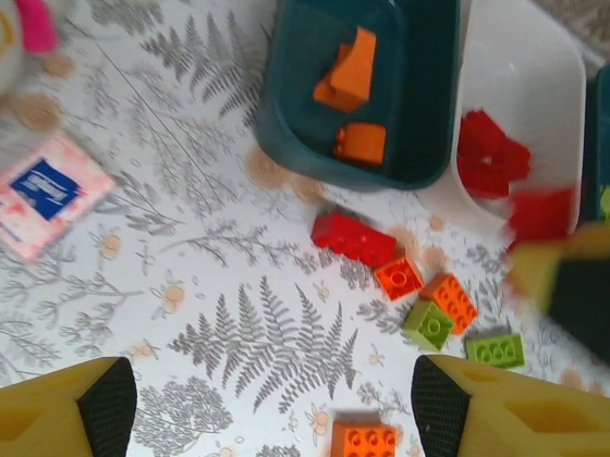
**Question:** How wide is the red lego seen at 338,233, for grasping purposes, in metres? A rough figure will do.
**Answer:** 0.03 metres.

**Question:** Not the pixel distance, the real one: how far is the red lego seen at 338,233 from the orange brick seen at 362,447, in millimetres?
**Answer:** 167 millimetres.

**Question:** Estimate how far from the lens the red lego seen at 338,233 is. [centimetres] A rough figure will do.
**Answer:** 34 centimetres.

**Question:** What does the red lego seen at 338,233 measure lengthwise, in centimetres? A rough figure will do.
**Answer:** 7 centimetres.

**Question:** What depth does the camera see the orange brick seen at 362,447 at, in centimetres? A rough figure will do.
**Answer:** 32 centimetres.

